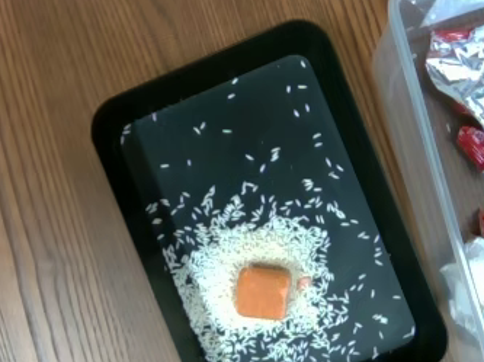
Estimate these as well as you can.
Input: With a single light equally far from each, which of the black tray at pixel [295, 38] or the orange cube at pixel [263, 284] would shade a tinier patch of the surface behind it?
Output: The orange cube.
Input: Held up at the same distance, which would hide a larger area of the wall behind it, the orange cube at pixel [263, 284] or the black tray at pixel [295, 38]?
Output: The black tray.
